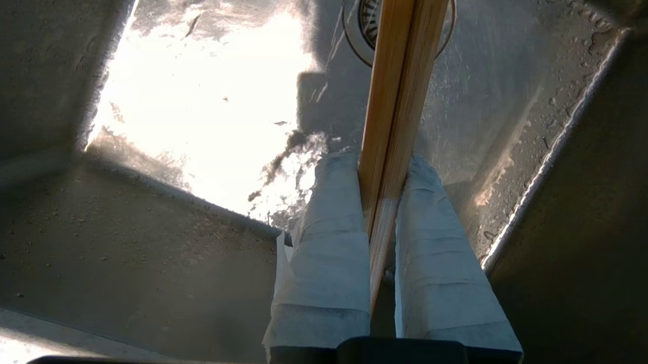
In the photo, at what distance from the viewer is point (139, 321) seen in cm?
23.7

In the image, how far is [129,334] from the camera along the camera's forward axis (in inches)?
8.78

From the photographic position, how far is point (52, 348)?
0.193 m

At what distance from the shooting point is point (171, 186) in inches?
15.60

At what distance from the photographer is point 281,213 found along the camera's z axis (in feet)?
1.380

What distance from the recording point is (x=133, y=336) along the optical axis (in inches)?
8.74

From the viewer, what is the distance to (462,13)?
0.382 m

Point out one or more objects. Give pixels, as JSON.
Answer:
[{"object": "strainer", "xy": [367, 12]}, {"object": "chopsticks", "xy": [407, 63]}]

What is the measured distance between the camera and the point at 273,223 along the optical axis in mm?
421
